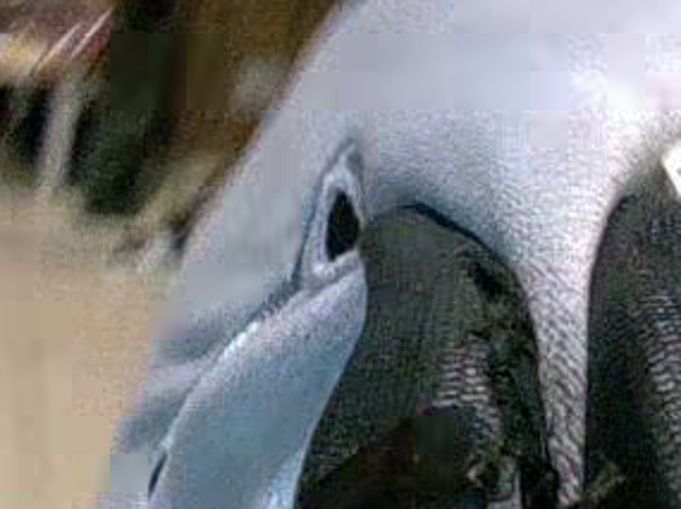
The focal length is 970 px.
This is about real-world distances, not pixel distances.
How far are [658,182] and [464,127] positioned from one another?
0.02m

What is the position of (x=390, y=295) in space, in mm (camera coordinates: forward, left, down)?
(76, -4, 3)

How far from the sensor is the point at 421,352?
69 mm

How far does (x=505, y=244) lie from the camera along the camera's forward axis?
0.08 metres

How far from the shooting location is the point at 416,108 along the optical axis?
0.337 feet

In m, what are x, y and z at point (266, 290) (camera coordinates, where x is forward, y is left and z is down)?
(0.126, 0.009, 0.004)

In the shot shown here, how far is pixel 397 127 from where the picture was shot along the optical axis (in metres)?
0.10

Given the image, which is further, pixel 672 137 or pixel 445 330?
pixel 672 137

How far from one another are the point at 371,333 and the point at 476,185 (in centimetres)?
1.8

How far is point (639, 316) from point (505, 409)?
0.01 m

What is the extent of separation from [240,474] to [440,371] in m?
0.06

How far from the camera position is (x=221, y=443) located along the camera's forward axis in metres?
0.12

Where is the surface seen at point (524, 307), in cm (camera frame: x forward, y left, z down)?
(7.3, -1.4, 0.4)

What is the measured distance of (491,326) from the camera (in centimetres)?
7.0

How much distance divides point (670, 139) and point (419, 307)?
0.127ft

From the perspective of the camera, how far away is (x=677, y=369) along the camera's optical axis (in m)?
0.06

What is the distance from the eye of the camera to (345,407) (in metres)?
0.07

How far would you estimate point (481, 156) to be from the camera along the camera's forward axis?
0.284 feet

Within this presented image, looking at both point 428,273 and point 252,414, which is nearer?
point 428,273

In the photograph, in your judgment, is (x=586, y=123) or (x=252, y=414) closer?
(x=586, y=123)
